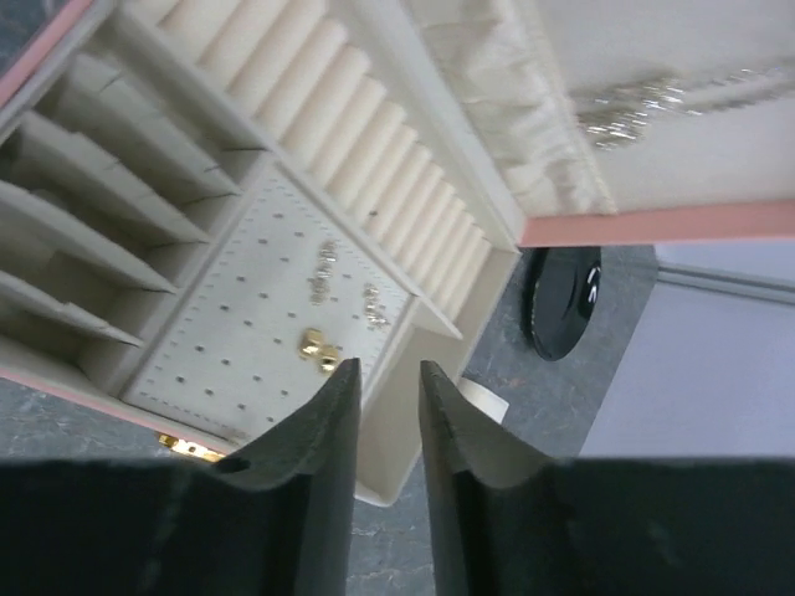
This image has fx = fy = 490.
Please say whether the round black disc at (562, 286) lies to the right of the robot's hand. Yep
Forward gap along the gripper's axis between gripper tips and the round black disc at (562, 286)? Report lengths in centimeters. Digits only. 26.8
